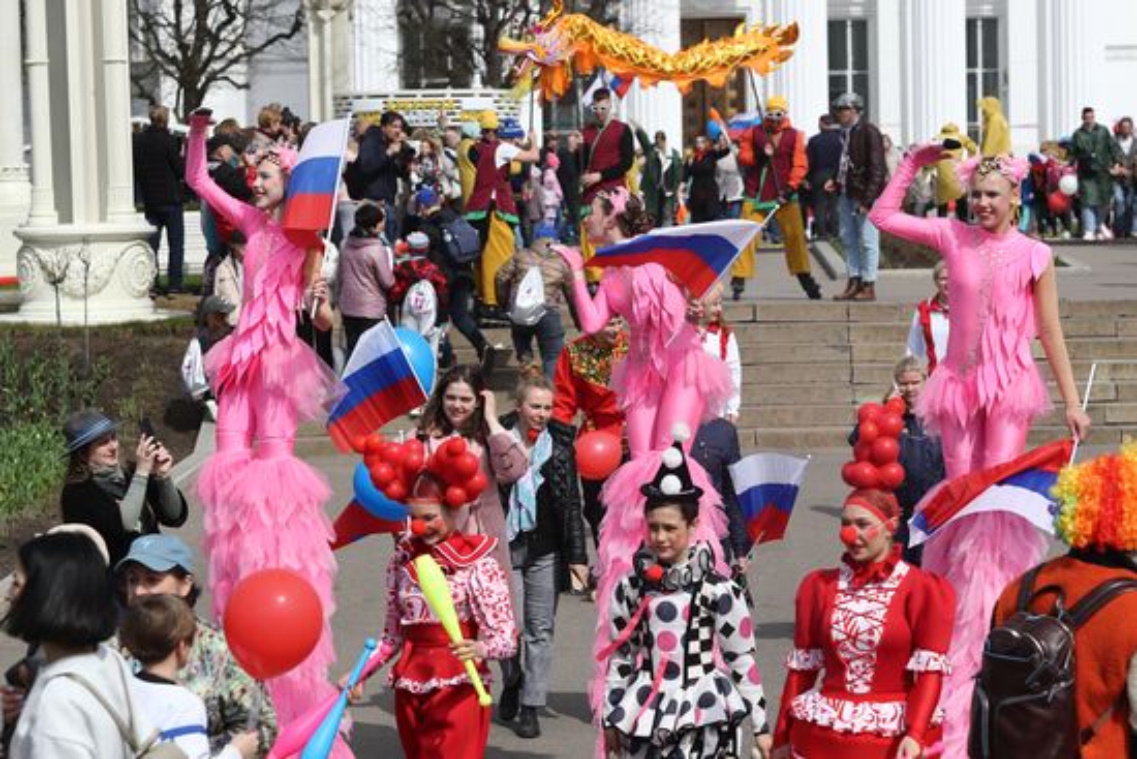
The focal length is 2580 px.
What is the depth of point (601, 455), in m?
10.664
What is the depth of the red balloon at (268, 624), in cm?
702.7
